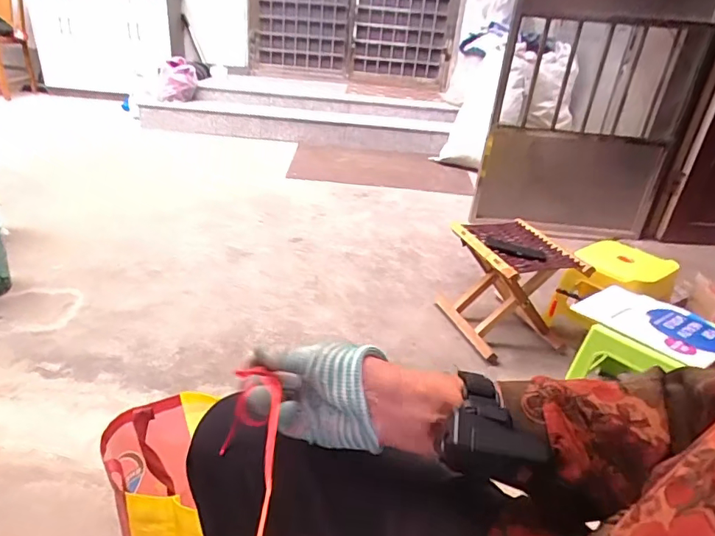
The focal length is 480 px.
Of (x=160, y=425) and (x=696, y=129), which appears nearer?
(x=160, y=425)

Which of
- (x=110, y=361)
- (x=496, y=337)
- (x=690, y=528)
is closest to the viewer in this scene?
(x=690, y=528)

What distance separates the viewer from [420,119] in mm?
2810

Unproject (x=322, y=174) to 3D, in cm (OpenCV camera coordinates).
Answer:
(-19.4, -50.2, 257.3)

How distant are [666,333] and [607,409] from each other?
2.771ft

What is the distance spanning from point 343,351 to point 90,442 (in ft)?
2.905

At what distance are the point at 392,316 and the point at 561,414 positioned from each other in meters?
1.175

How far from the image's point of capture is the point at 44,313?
141.4cm

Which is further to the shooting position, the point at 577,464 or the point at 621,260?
the point at 621,260

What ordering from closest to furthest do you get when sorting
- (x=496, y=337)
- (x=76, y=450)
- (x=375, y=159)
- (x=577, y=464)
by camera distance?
(x=577, y=464) → (x=76, y=450) → (x=496, y=337) → (x=375, y=159)

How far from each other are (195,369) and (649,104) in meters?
2.056

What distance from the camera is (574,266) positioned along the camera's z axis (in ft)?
4.235

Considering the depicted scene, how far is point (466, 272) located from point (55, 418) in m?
1.404

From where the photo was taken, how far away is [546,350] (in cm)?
141.2

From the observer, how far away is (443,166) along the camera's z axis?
8.474 feet

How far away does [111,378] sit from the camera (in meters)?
1.220

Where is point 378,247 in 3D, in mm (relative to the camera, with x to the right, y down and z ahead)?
(83, -80, 1915)

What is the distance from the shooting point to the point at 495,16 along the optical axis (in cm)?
244.4

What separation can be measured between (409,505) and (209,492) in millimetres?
192

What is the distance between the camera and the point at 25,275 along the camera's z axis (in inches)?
61.30

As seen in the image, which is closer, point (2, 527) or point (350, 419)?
point (350, 419)

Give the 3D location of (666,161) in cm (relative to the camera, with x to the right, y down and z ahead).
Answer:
(121.8, -42.0, 194.6)

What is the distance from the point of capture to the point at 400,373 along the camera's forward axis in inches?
14.76
